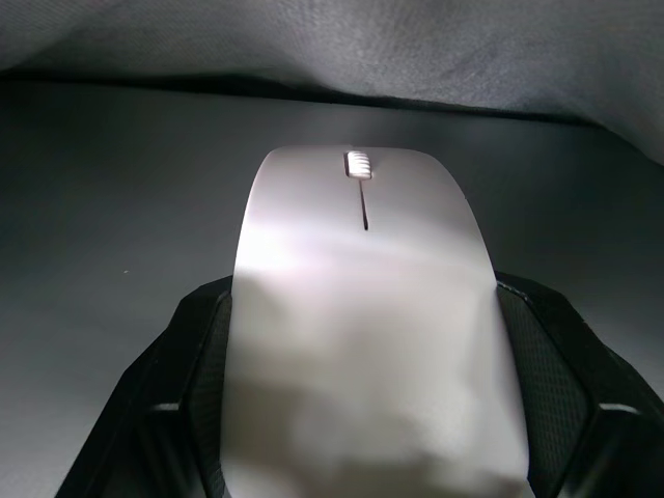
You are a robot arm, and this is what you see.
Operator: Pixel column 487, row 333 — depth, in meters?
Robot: approximately 0.077 metres
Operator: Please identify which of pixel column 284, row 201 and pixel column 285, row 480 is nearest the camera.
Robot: pixel column 285, row 480
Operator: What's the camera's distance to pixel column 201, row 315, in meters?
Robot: approximately 0.073 metres
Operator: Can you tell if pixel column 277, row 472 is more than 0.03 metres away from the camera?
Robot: yes
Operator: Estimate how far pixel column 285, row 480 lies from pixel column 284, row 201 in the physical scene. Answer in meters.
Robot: approximately 0.055 metres
